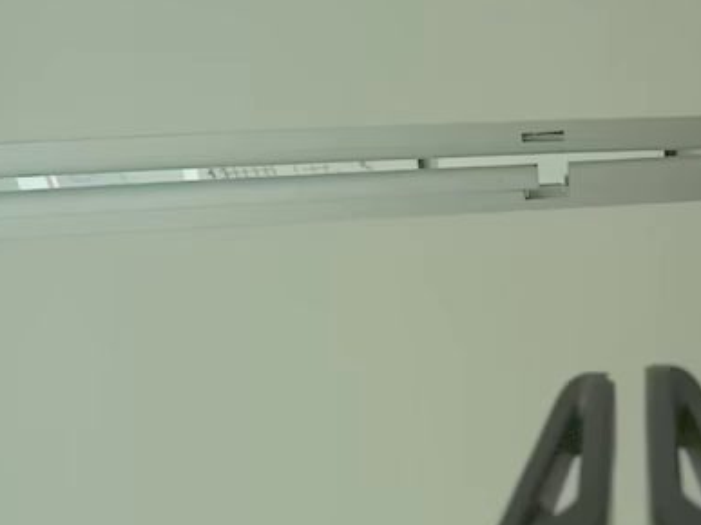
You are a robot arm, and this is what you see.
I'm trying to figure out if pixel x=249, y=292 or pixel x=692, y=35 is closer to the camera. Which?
pixel x=692, y=35
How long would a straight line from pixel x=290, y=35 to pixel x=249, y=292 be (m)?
approximately 0.226 metres
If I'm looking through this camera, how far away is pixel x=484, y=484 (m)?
approximately 0.899 metres
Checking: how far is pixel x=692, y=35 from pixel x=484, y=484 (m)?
approximately 0.483 metres
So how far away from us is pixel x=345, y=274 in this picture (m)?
approximately 0.812 metres
